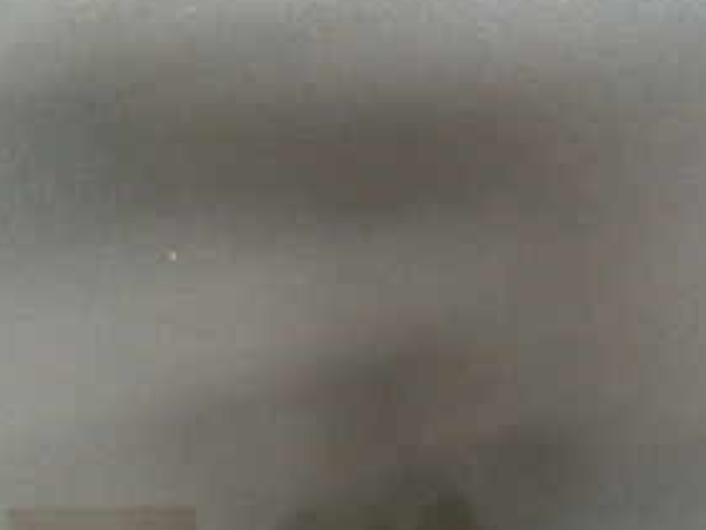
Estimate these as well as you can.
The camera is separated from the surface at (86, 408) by 152 mm.
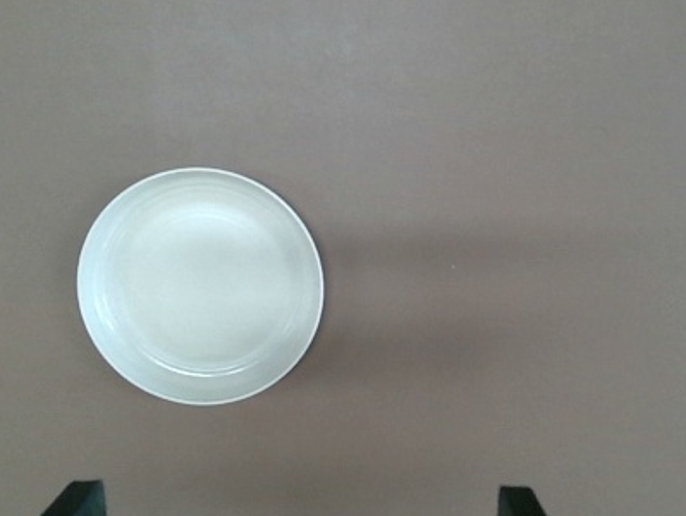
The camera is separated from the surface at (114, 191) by 550 mm.
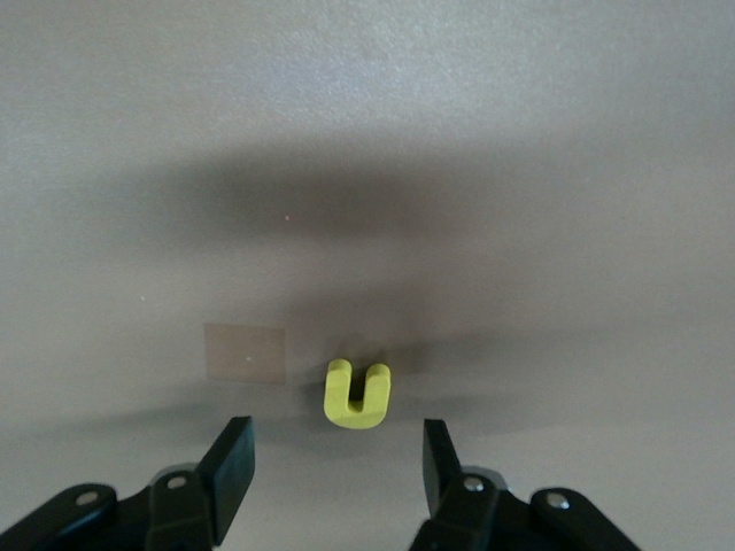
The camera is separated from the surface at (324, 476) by 181 mm.
